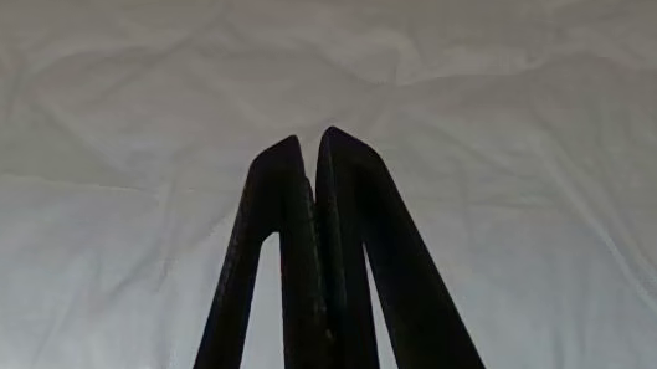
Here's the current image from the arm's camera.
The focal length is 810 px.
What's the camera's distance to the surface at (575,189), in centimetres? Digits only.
57.3
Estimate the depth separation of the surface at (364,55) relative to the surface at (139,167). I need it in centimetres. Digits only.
11.3
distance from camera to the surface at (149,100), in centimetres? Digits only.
62.1
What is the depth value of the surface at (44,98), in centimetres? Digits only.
61.8
